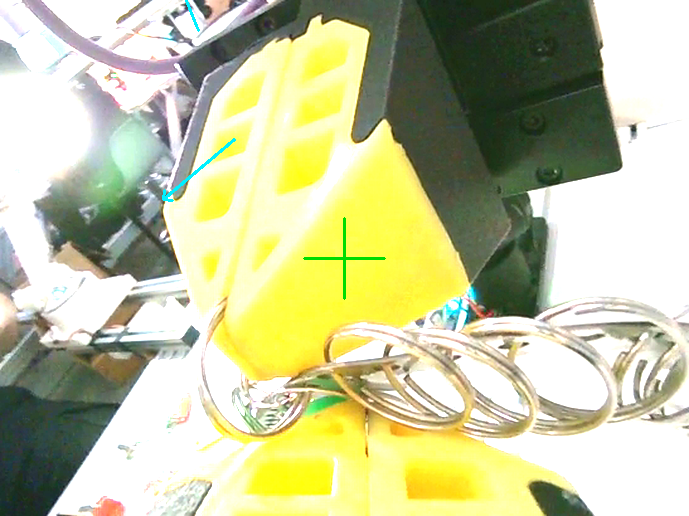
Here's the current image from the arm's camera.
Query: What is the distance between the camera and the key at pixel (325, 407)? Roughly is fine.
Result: 3 inches
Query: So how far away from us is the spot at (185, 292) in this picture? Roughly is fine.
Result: 33 inches
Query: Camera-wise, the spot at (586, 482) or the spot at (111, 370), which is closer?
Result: the spot at (586, 482)
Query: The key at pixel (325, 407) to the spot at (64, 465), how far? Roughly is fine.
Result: 33 inches
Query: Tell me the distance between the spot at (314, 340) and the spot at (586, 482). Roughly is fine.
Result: 13 inches
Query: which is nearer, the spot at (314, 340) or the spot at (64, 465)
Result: the spot at (314, 340)
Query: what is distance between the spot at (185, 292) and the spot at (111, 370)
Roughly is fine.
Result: 69 inches
